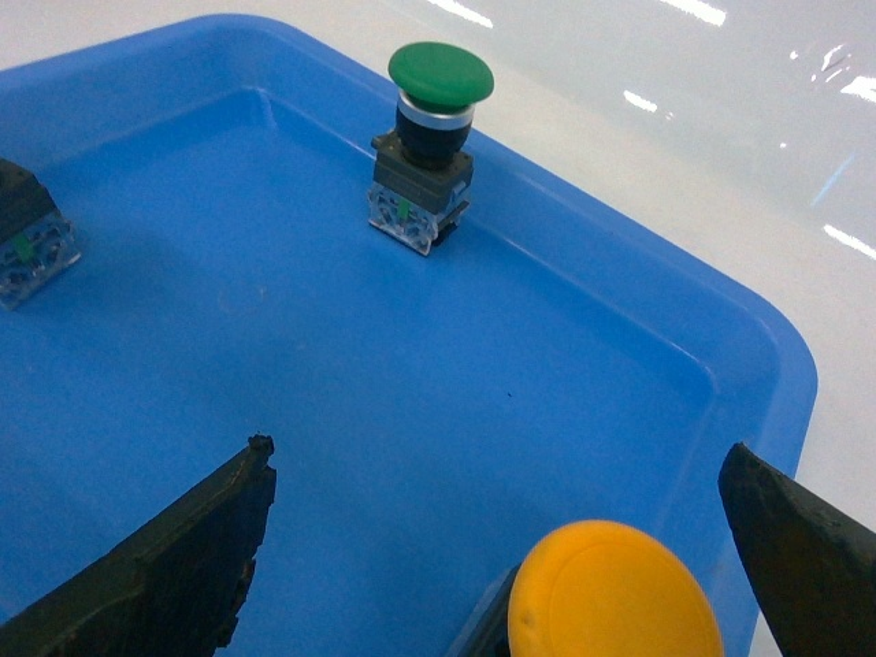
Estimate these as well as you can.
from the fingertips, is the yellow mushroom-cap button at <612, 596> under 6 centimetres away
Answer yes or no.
yes
